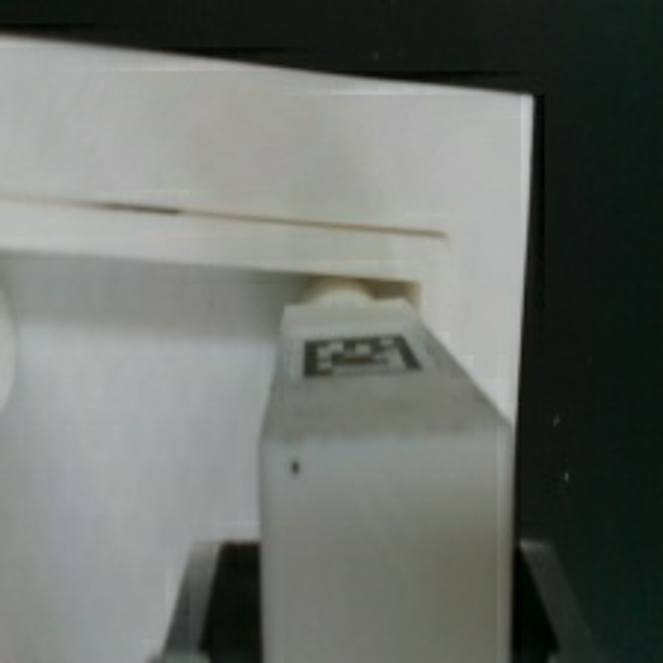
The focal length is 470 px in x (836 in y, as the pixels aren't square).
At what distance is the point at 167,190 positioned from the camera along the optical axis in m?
0.116

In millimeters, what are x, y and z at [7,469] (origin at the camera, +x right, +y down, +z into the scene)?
(-103, 25, 147)

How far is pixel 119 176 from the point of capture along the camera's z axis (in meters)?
0.115

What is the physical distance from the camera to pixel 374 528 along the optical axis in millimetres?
61

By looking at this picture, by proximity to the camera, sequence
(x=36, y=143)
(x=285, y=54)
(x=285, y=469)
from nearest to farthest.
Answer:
(x=285, y=469)
(x=36, y=143)
(x=285, y=54)

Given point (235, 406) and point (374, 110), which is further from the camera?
point (235, 406)

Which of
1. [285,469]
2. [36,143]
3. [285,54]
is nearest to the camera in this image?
[285,469]

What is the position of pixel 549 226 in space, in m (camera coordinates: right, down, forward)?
(0.068, -0.018, 0.150)

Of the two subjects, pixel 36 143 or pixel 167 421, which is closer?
pixel 36 143

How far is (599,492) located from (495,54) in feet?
0.294

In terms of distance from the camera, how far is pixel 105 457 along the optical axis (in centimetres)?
14.8

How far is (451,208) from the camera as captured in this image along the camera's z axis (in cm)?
12.0

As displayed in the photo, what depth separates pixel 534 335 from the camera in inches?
6.02

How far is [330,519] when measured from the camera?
61mm

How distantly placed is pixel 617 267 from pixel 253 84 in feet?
0.393

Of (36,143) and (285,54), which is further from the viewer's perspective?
(285,54)

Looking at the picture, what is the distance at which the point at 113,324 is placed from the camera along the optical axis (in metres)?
0.144

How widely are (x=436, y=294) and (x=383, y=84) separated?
0.033m

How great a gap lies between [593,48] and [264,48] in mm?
101

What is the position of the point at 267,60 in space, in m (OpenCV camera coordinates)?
(-0.021, -0.045, 0.141)

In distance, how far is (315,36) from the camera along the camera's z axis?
0.462ft

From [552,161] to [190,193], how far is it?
10.9 centimetres

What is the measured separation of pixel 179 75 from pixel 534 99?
0.105 metres
